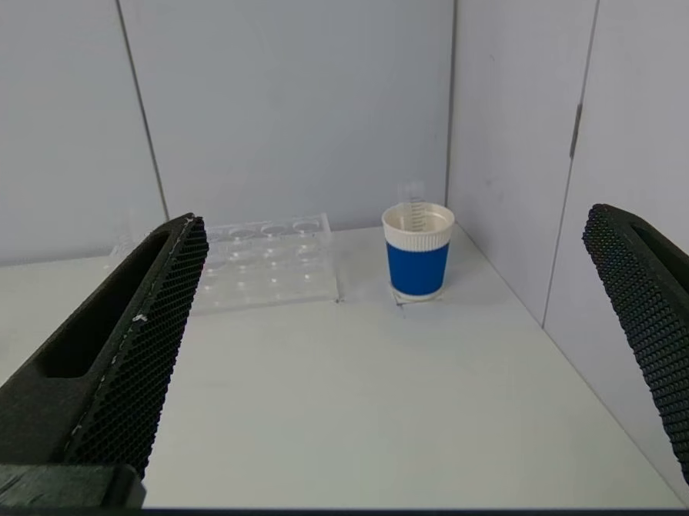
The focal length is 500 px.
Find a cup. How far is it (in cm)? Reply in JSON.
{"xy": [416, 248], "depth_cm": 51.3}
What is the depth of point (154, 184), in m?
0.659
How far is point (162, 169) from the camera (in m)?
0.652
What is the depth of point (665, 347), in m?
0.091
